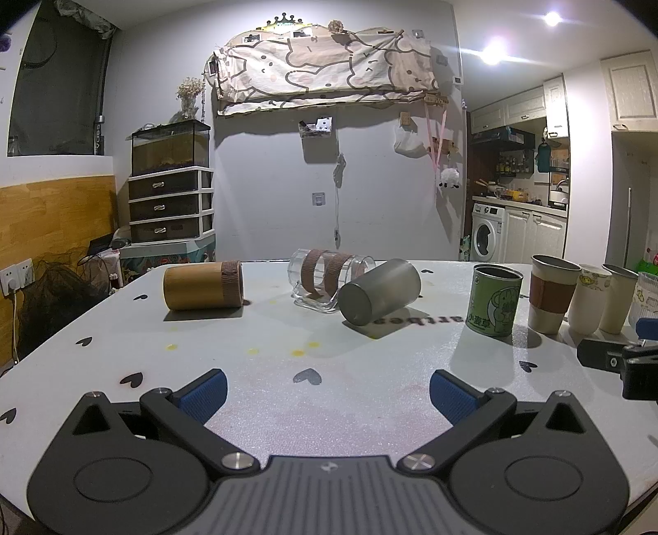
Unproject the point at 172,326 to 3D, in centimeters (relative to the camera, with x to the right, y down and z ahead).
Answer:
(-21.9, 3.7, 39.6)

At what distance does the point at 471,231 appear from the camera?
308.0 centimetres

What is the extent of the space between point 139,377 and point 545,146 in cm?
331.5

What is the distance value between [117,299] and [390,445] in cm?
55.4

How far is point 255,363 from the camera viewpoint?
0.320 m

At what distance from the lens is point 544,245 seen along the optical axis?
1896mm

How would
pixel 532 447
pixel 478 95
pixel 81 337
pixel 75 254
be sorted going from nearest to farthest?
pixel 532 447, pixel 81 337, pixel 75 254, pixel 478 95

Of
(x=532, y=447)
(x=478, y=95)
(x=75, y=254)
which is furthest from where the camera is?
(x=478, y=95)

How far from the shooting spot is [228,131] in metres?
1.124

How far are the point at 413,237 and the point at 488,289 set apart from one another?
998mm

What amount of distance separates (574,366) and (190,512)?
1.329ft

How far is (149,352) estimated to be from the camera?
32.8cm

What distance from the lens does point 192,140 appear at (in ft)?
3.194

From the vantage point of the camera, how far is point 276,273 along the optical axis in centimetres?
63.6

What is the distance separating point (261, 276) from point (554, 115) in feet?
7.794

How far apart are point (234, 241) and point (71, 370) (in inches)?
42.75

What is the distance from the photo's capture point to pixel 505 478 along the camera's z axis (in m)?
0.048

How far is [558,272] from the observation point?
12.68 inches

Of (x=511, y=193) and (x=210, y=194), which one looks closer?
(x=210, y=194)

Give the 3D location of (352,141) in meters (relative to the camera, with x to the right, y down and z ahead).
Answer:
(0.103, -0.661, 1.158)

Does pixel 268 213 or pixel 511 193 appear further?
pixel 511 193

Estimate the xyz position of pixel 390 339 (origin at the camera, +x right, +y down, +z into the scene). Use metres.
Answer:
(0.077, 0.048, 0.370)
